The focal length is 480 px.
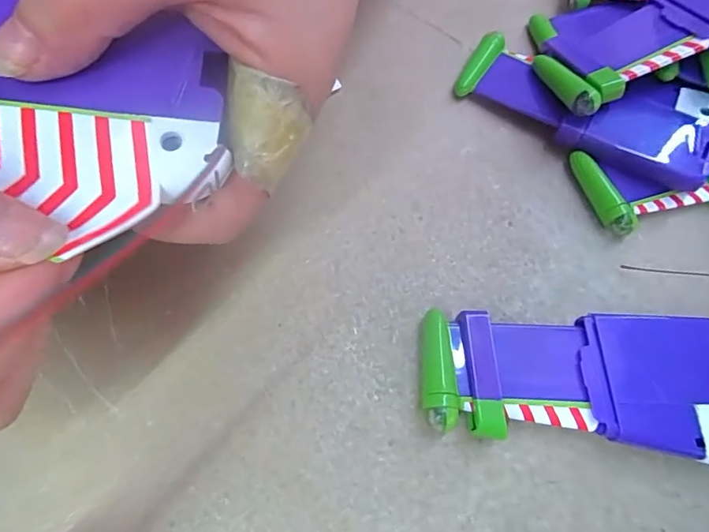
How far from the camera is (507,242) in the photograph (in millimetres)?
209

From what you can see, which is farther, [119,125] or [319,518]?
[319,518]

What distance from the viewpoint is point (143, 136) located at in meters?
0.12

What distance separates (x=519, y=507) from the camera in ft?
0.55

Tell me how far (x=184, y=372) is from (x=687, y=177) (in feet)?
0.73

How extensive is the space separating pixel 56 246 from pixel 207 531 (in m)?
0.10

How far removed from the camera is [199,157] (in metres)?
0.12

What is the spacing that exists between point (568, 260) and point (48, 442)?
0.21 m

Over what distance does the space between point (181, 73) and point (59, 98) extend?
0.100 feet

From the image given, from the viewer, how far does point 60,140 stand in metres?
0.12

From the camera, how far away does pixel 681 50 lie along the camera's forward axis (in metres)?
0.21

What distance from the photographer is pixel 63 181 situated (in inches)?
4.46

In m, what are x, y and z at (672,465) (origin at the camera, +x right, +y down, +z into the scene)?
(0.115, 0.072, 0.176)

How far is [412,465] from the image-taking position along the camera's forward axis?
168mm

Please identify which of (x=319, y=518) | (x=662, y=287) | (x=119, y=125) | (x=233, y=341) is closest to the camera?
(x=119, y=125)

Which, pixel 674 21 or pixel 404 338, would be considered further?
pixel 674 21

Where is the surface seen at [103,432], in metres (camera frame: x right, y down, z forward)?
(-0.087, 0.058, 0.163)

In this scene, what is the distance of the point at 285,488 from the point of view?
0.16 m

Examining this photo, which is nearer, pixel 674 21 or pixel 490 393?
pixel 490 393

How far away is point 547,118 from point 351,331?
140 mm

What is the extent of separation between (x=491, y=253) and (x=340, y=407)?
0.302ft

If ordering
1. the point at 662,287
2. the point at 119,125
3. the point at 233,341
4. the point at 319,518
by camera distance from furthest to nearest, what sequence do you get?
1. the point at 662,287
2. the point at 233,341
3. the point at 319,518
4. the point at 119,125

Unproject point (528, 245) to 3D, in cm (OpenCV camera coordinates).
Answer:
(7.5, -0.9, 20.9)
